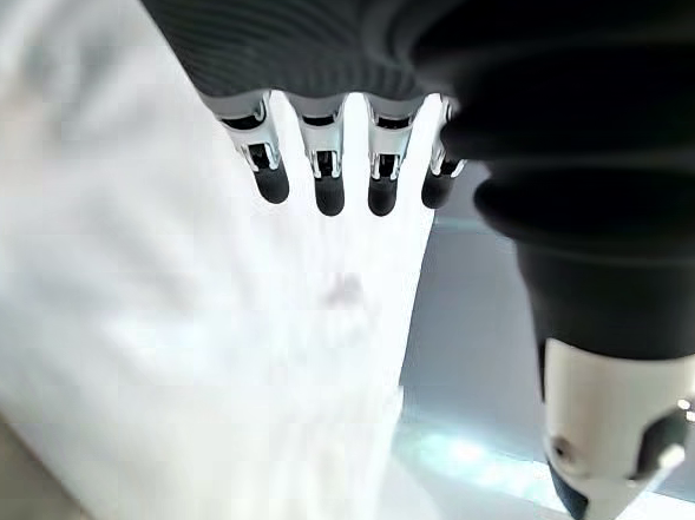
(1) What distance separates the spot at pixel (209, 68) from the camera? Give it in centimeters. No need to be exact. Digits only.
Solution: 8
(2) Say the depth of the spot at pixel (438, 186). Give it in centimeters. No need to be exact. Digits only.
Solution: 17
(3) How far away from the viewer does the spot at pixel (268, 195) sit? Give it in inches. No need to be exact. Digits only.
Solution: 6
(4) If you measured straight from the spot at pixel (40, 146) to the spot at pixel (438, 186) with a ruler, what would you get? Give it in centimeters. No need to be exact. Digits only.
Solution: 16
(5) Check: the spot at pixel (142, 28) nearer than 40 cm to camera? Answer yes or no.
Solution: yes
